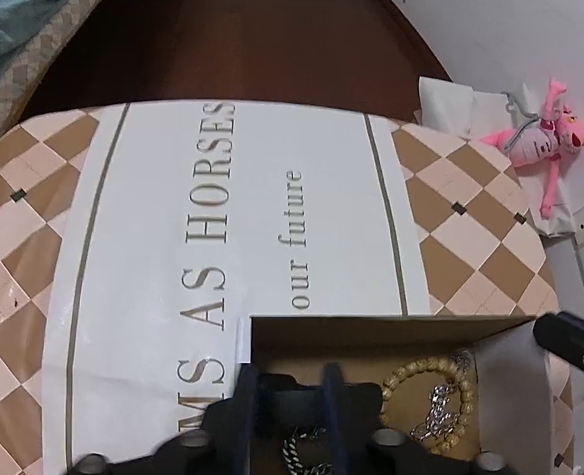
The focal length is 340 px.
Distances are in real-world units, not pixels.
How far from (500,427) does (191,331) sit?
8.68 inches

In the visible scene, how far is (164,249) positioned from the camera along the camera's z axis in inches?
8.72

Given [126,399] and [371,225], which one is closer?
[126,399]

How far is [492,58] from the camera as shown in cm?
84.8

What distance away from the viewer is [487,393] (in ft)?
0.647

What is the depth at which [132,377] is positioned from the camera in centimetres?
17.9

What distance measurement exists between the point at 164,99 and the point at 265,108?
764 mm

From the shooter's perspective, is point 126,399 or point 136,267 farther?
point 136,267

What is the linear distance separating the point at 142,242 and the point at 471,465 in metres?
0.224

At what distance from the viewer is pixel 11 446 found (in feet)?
0.448

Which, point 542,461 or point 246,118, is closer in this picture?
point 542,461

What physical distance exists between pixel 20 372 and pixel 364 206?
28.4 cm

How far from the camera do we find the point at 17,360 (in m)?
0.165

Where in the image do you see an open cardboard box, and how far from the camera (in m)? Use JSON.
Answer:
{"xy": [394, 333], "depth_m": 0.179}

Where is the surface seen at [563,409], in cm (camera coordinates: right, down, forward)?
(25.5, 14.6, 21.1)

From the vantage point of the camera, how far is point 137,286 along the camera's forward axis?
0.678 feet

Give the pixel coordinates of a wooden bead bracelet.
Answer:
[398, 376]

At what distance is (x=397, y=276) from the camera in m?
0.242

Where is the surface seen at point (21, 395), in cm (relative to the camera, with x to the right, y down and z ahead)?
(-18.0, 9.7, 15.5)
